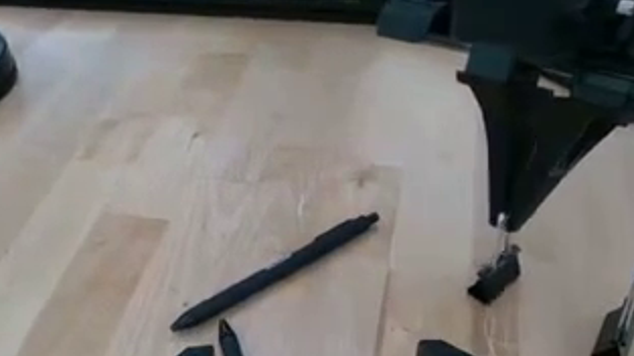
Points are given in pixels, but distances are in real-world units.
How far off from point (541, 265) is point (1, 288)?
1.029ft

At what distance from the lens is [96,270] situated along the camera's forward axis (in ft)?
1.241

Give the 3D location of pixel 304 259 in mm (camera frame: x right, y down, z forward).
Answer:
(-8, 48, 380)

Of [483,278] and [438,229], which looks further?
[438,229]

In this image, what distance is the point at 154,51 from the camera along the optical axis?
1.925ft

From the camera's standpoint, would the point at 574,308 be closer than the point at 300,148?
Yes

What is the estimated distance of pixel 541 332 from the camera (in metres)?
0.344

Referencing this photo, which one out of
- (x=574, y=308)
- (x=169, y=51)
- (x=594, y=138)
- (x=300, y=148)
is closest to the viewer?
(x=594, y=138)

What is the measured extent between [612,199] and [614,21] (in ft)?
0.601

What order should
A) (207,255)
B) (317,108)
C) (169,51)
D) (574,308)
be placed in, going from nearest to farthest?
(574,308) → (207,255) → (317,108) → (169,51)

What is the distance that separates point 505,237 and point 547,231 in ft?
0.103

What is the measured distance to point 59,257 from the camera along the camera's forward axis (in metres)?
0.386

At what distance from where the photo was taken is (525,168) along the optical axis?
1.070ft

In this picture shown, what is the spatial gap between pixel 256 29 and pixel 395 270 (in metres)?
0.317

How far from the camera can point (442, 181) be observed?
0.442 m

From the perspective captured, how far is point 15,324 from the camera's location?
13.60 inches

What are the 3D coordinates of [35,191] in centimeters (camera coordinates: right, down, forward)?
(-19.4, 0.9, 43.6)

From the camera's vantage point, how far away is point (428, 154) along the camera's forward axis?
46.4 centimetres

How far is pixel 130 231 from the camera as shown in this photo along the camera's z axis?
0.404 meters

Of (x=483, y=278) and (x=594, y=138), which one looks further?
(x=483, y=278)

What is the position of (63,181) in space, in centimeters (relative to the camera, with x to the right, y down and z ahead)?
(-17.7, 0.2, 44.5)

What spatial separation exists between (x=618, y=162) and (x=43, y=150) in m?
0.401

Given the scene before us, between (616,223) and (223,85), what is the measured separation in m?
0.303
